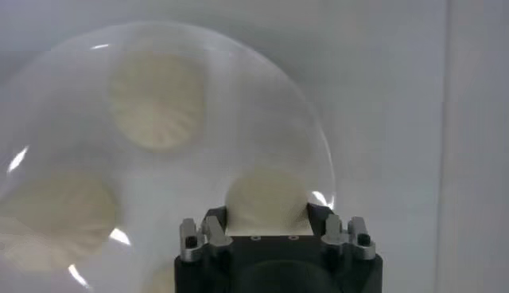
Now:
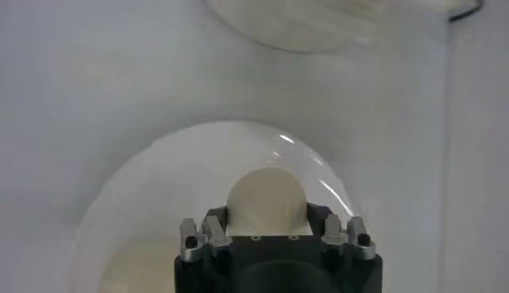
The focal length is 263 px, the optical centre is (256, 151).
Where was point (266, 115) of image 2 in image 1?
[208, 19]
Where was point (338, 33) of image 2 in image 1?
out of view
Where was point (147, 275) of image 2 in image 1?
[65, 214]
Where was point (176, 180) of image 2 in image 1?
[92, 98]
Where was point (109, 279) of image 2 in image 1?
[14, 218]
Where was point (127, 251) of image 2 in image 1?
[36, 186]
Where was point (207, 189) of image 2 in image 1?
[135, 110]
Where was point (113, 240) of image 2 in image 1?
[13, 171]
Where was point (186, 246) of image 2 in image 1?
on the gripper
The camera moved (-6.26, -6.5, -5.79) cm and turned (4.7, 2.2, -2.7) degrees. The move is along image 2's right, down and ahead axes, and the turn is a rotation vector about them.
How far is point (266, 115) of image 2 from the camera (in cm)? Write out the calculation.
Same point in image 1: (208, 19)
Lens distortion: small
Corrected for the turn = (208, 19) rotated by (-4.7, -2.2, 2.7) degrees = (205, 42)
Parallax in y = 42 - 115 = -73 px
Pixels from centre = 42 - 151 = -109 px
Depth = (focal length * move down - pixels from centre * move ahead) / parallax = (263 * (-6.5) - (-109) * (-5.79)) / (-73) = (-1709.5 - 631.11) / (-73) = -2340.61 / (-73) = 32.1 cm
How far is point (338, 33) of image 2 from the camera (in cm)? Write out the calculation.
Same point in image 1: out of view, so can't triangulate
Depth ~ 35.1 cm
